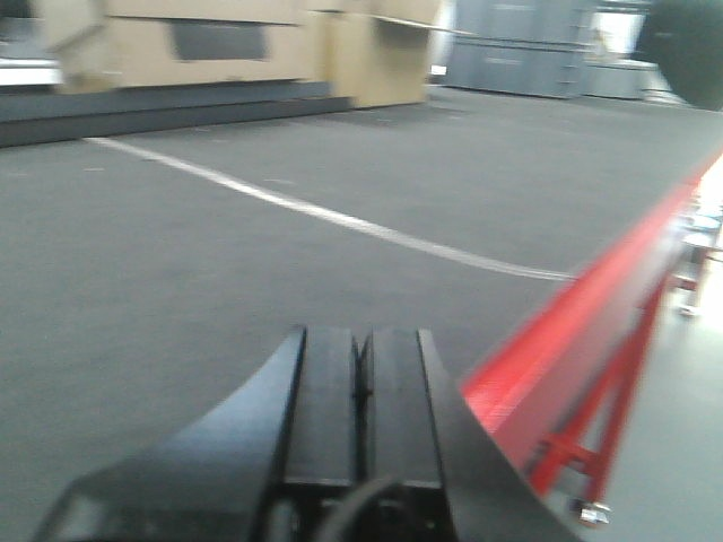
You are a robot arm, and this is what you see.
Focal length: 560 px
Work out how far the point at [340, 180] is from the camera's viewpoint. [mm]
842 mm

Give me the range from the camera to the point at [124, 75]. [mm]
981 mm

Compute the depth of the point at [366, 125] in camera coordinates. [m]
1.285 m

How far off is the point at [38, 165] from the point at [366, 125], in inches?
27.2 in

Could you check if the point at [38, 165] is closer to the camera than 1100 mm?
Yes

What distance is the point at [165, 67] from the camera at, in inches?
40.3 in

